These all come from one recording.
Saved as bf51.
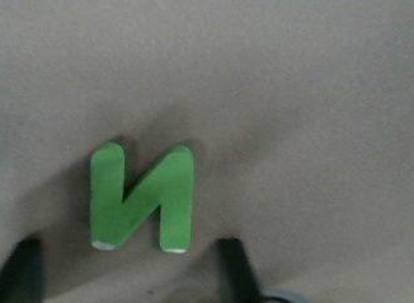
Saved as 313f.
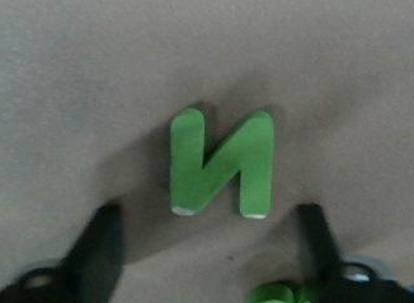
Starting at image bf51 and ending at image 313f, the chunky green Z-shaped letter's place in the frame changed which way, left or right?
Right.
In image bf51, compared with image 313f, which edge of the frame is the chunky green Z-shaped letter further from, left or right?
Right.
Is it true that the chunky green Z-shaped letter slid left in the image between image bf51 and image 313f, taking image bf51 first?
No.
